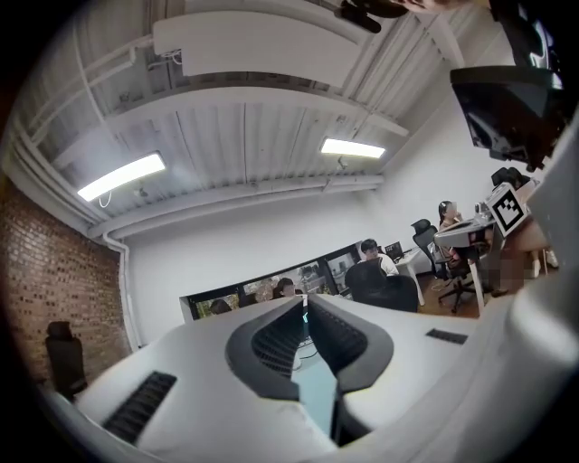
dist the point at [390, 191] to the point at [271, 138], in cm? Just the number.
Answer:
269.1
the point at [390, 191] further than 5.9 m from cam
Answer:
Nope.
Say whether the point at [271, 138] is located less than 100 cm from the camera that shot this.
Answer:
Nope.
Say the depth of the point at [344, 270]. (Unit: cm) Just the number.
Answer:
269.8
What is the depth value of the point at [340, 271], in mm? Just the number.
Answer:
2672
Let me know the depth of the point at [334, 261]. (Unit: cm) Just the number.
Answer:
270.8
